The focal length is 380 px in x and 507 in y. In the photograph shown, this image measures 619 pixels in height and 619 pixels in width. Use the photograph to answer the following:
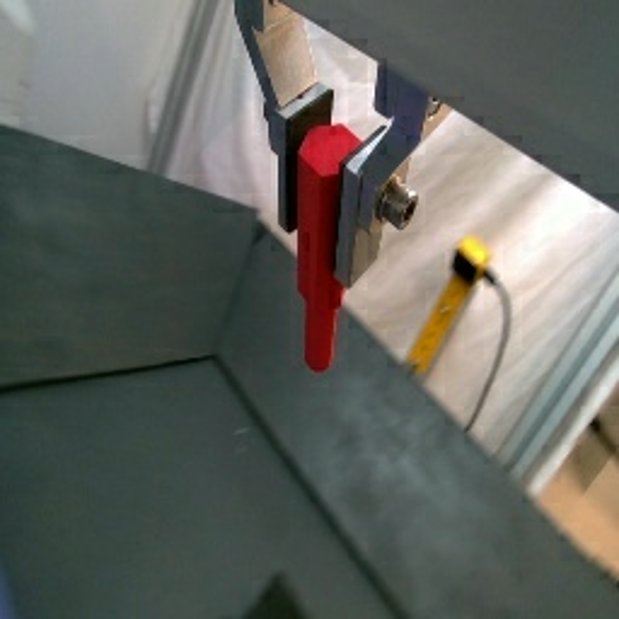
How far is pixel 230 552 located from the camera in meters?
0.39

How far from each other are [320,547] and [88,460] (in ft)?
0.90

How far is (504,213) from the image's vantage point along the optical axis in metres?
0.58

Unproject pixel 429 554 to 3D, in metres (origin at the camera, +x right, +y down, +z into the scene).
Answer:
(0.160, 0.230, 0.474)

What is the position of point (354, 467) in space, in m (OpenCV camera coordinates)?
(0.072, 0.163, 0.526)

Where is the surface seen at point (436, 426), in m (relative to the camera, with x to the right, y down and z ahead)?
(0.193, 0.124, 0.542)

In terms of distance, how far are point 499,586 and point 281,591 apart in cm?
28.3

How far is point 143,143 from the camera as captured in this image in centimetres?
98.7

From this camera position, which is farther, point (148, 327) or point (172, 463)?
point (148, 327)

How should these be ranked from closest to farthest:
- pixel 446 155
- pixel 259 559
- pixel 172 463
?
pixel 259 559, pixel 172 463, pixel 446 155

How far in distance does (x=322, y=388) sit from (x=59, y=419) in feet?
1.12

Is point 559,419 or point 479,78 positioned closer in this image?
point 479,78

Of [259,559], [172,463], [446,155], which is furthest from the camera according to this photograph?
[446,155]

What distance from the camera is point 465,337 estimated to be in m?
0.60

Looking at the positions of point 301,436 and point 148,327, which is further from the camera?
point 301,436

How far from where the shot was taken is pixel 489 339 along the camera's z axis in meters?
0.59

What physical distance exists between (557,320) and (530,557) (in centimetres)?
24.9

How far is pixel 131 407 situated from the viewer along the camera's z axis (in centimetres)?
45.6

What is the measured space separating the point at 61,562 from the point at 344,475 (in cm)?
33.5

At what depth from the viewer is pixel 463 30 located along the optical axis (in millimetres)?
62

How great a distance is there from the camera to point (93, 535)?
332mm

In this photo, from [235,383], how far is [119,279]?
206mm

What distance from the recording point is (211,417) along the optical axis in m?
0.52
